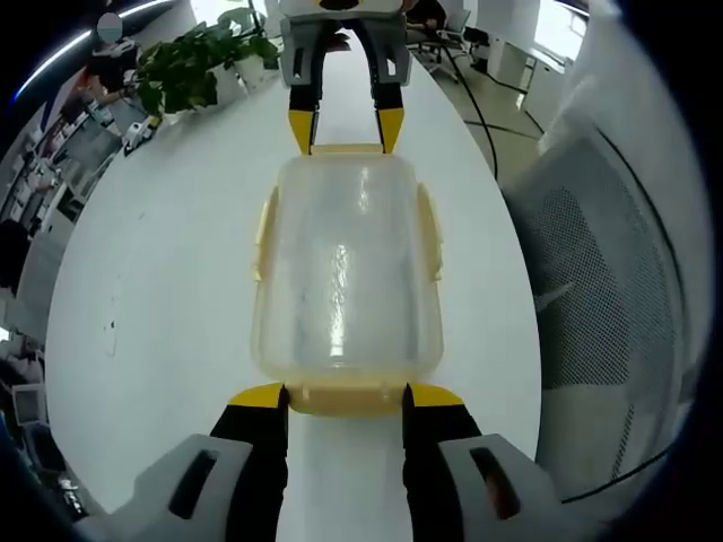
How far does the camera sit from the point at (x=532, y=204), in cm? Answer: The point at (x=532, y=204) sits about 24.8 cm away.
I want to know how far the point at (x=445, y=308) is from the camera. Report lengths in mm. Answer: Roughly 218 mm.
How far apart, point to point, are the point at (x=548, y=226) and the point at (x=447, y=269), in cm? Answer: 17.1 cm or so.
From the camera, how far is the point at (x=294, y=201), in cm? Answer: 18.1 cm or so.
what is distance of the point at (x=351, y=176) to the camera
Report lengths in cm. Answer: Looks like 18.8 cm.
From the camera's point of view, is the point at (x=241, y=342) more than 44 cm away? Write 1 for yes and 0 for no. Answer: 0
